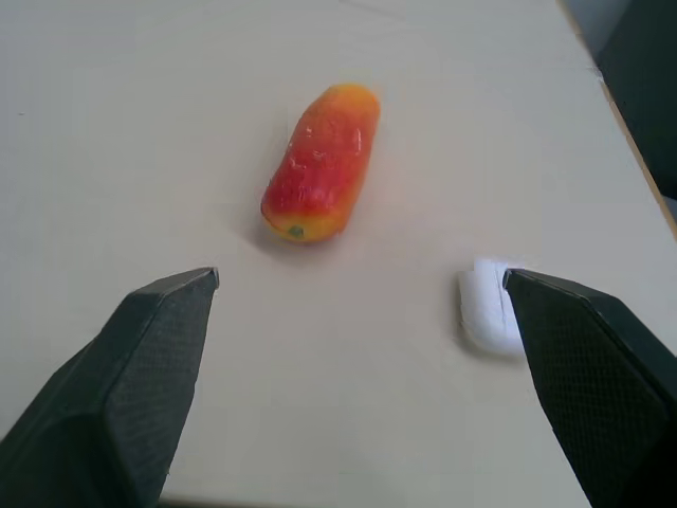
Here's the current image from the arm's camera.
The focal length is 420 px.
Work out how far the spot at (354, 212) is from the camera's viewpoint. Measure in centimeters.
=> 26.2cm
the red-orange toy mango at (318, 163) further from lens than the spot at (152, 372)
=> yes
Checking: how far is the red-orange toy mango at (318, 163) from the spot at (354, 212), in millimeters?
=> 47mm
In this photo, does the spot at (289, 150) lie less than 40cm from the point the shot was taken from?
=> yes
